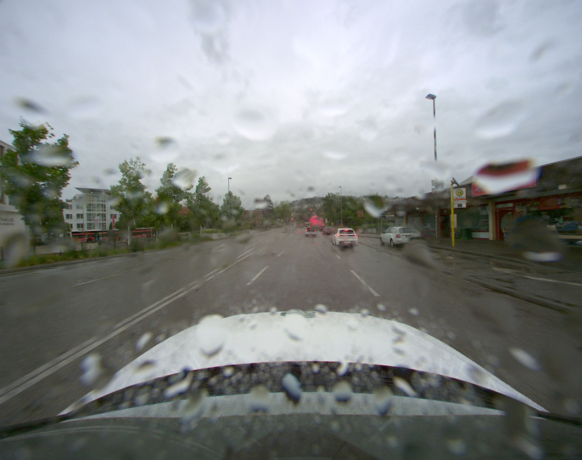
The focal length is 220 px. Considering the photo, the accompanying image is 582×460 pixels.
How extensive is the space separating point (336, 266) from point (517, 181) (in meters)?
11.8

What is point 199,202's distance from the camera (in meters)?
25.6

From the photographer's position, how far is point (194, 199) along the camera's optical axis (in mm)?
24905

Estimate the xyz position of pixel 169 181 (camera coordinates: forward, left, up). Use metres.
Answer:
(19.66, 11.37, 4.23)

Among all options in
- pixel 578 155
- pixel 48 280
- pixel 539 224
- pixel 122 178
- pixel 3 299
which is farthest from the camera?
pixel 122 178

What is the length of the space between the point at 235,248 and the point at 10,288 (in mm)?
10635

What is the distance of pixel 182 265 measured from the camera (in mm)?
9024

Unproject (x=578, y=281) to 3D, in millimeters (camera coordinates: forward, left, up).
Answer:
(5559, -7224, -1339)

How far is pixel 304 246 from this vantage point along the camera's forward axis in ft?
52.9

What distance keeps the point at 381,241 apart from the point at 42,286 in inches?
729

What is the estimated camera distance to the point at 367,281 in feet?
19.7

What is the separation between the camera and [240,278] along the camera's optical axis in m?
6.73

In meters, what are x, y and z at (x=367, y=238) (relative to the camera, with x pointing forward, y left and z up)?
(24.73, -8.27, -1.06)

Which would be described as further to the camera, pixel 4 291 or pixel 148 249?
pixel 148 249

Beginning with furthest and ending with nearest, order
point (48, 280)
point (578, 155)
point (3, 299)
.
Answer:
point (578, 155) > point (48, 280) > point (3, 299)

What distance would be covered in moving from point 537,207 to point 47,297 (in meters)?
21.9

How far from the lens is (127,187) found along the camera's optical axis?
1511 cm

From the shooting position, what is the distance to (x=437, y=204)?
19520mm

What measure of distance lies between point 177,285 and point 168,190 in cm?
1629

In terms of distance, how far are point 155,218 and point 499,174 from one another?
138 ft

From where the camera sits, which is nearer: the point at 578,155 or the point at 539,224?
the point at 578,155

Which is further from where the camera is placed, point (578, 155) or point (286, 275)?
point (578, 155)

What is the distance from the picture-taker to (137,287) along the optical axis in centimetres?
558
